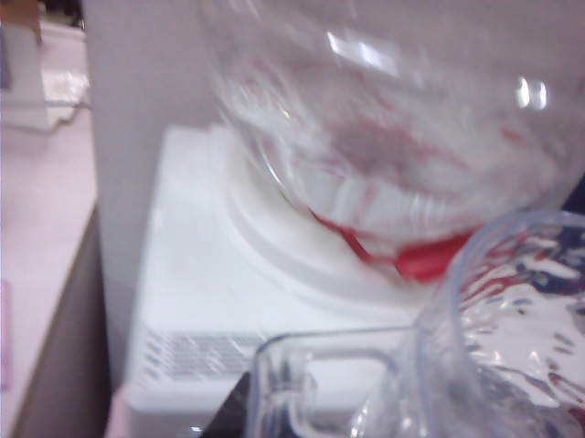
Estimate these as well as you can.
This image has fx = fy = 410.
If I'm looking through this camera, how far away is the point at x=303, y=315 (m)? Format: JSON
Answer:
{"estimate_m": 0.246}
quick q: the point at x=321, y=225 under 0.2m from the cam? Format: JSON
Answer:
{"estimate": false}
How far away does the point at x=116, y=130 sit from the point where this was shot (m)? Format: JSON
Answer:
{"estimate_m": 0.412}
Let me check the distance from the point at x=303, y=315 to the point at x=78, y=106. (in m) Format: JSON
Answer:
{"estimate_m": 0.785}
the point at x=56, y=45 or the point at x=56, y=75 nearer to camera
Format: JSON
Answer:
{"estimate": "point at x=56, y=75"}
Compare the depth of the point at x=349, y=234 and the point at x=78, y=106; which is closer to the camera? Format: JSON
Answer:
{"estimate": "point at x=349, y=234"}
